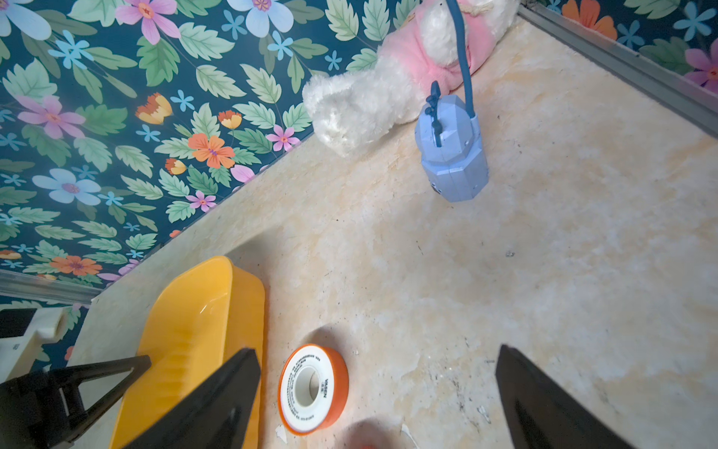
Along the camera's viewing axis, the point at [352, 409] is 24.0cm out.
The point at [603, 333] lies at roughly 17.9cm from the camera.
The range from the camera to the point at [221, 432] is 8.5cm.
